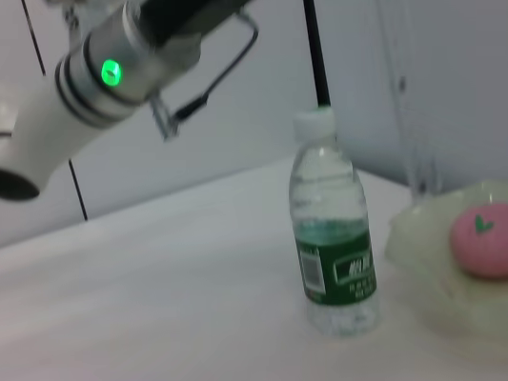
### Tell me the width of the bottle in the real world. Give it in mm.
Roughly 57 mm

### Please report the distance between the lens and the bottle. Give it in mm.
Roughly 437 mm

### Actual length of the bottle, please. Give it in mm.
Roughly 181 mm

